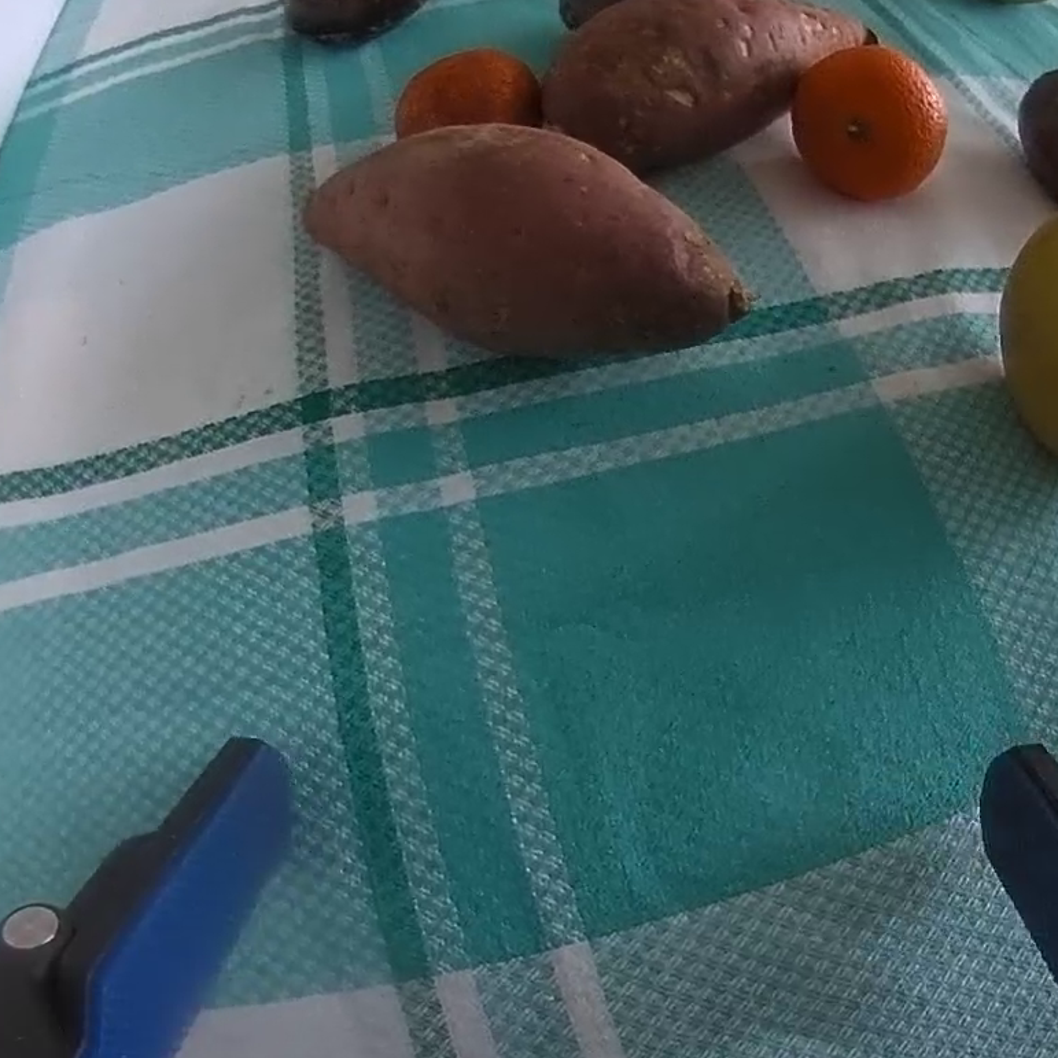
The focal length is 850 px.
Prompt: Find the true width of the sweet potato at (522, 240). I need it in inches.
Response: 1.5 in

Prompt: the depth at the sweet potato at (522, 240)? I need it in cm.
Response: 12.7 cm

